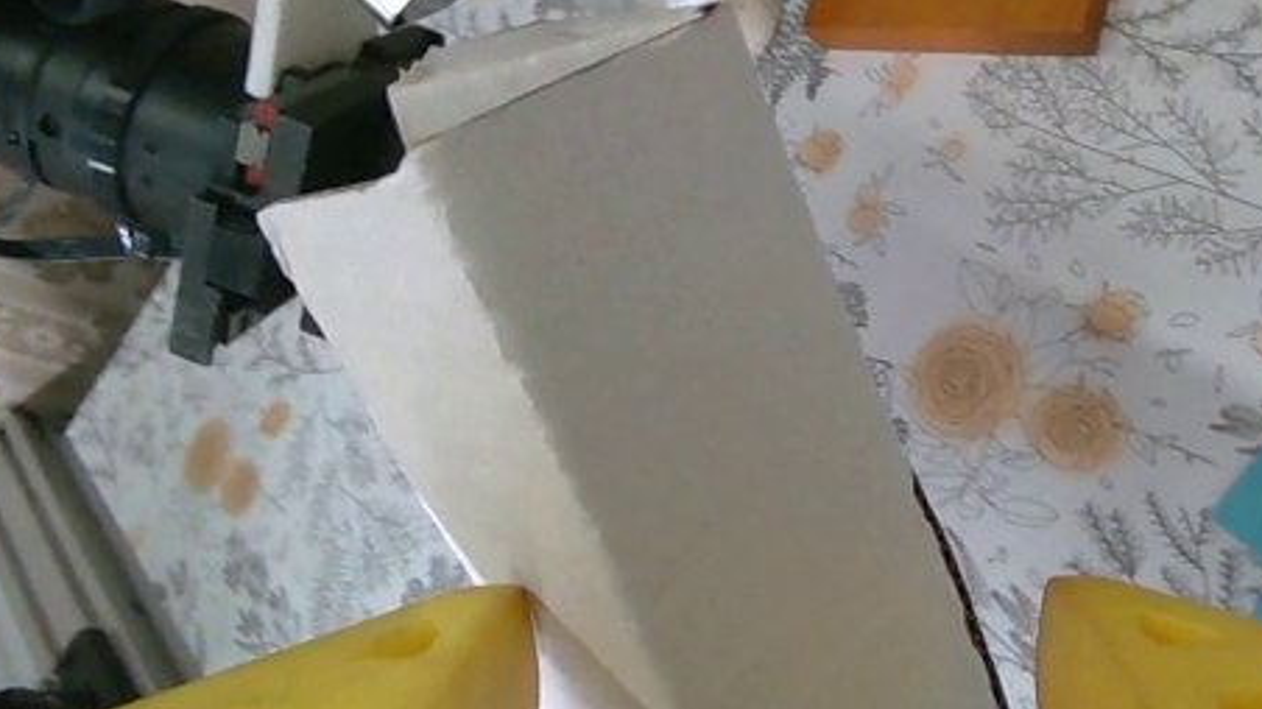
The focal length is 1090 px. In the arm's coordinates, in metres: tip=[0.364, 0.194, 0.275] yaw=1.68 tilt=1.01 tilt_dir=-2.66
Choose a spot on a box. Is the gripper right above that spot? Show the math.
Box: at (582, 314)
Where the gripper would land: (787, 632)
Gap right in the image ≈ -0.001 m
Gap up in the image ≈ 0.019 m
Image right, in the arm's axes = (cos(yaw), sin(yaw)) = (cos(1.68), sin(1.68)) = (-0.109, 0.994)
Image up, in the arm's axes = (-sin(yaw), cos(yaw)) = (-0.994, -0.109)
Move = gap right * image right + gap up * image up = -0.001 * (-0.109, 0.994) + 0.019 * (-0.994, -0.109) = (-0.019, -0.003) m
New position = tip + move = (0.364, 0.194) + (-0.019, -0.003) = (0.345, 0.191) m
Distance to move = sqrt((-0.019)^2 + (-0.003)^2) = 0.019 m
Lined up (within 0.02 m)? 0.019 < 0.02, so yes
